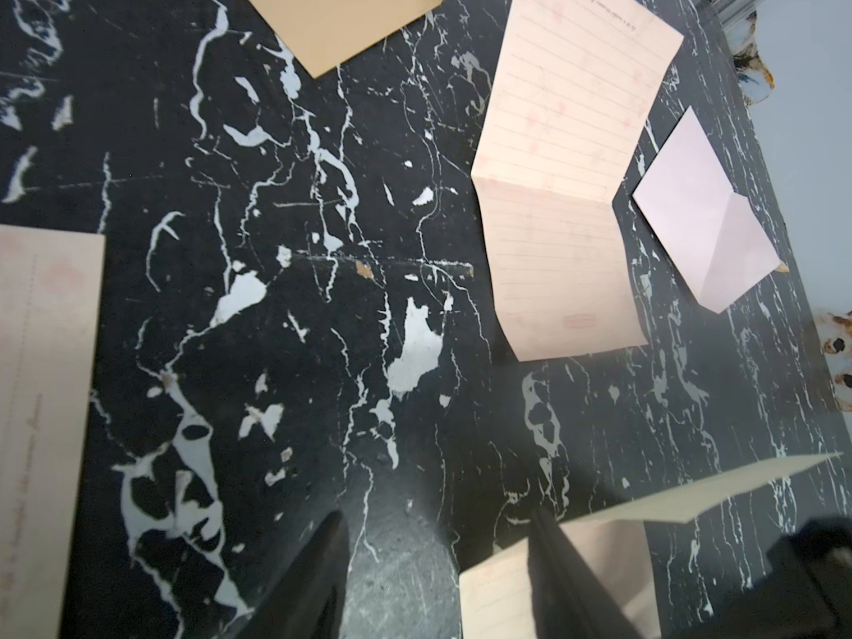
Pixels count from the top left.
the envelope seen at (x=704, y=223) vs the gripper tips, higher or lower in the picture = higher
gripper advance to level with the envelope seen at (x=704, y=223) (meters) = 0.313
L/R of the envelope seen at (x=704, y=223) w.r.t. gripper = right
